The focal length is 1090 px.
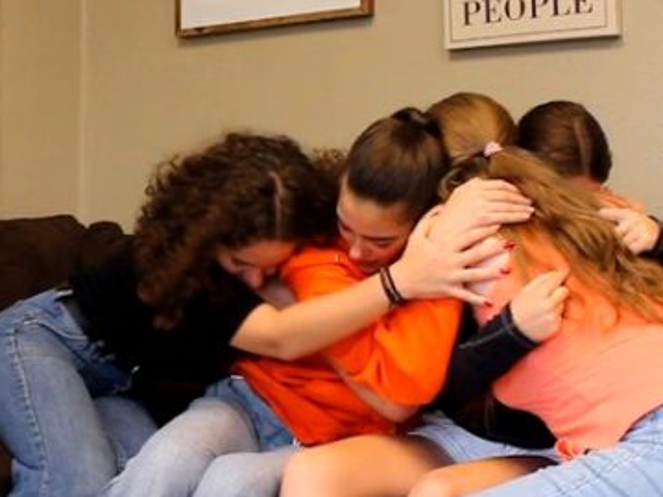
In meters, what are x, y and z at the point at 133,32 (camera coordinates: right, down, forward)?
(-0.57, -0.62, 3.15)

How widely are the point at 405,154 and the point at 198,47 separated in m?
1.54

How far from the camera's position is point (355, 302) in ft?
5.35

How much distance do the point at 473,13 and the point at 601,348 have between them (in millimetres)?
1317

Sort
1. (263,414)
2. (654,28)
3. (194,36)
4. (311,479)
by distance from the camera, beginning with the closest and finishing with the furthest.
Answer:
1. (311,479)
2. (263,414)
3. (654,28)
4. (194,36)

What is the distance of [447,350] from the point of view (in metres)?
1.61

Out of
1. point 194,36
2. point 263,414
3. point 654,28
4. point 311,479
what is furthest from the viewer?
point 194,36

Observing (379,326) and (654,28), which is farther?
(654,28)

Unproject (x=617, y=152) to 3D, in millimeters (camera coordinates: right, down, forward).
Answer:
(619, -208, 2384)

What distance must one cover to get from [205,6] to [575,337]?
1.85m

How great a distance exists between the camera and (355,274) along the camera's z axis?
176 cm

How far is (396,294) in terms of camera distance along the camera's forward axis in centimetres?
161

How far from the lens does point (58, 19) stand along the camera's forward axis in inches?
125

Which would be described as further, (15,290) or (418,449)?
(15,290)

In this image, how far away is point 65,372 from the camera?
6.48ft

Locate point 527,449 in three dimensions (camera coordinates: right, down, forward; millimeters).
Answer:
(305, 314, 1707)

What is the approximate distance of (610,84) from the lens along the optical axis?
239 cm

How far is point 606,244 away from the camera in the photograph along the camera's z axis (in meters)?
1.45

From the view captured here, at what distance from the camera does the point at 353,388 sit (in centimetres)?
173

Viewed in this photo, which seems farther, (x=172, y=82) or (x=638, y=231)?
(x=172, y=82)

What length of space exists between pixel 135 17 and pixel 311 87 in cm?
66

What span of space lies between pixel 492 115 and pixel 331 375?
0.50m

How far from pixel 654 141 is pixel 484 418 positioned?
925 mm
